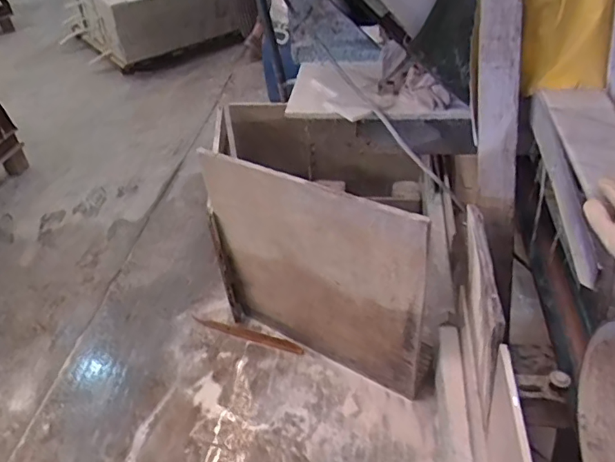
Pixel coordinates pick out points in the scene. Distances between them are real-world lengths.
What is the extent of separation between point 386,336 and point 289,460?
1.203 ft

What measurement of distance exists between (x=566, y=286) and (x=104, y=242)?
144.2cm

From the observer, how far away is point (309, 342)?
56.67 inches

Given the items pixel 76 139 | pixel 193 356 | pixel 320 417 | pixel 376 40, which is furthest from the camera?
pixel 76 139

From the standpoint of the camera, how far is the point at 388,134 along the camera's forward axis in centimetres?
104.7

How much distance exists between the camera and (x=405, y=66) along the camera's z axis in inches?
40.04

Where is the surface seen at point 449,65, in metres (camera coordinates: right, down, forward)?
(0.243, -0.284, 0.892)

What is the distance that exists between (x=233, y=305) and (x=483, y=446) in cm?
77.3

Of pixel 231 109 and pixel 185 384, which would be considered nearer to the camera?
pixel 185 384

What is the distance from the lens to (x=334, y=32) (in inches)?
42.86

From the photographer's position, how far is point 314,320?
131.9cm

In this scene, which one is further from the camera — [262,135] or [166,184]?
[166,184]

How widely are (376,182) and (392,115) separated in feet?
2.375

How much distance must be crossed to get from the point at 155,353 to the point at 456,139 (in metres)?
0.981

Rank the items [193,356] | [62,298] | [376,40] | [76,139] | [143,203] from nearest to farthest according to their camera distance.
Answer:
[376,40] → [193,356] → [62,298] → [143,203] → [76,139]

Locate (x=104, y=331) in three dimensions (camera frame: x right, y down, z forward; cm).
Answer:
(-59.0, 29.3, 150.8)

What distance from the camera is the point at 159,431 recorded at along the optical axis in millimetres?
1271

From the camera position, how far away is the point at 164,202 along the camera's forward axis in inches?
76.15

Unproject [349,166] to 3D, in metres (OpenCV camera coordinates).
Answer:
(0.137, -0.213, 1.713)

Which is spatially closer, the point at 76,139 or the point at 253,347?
the point at 253,347

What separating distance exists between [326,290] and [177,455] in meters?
0.522

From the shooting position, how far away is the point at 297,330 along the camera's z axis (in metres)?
1.408

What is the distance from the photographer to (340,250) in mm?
1072
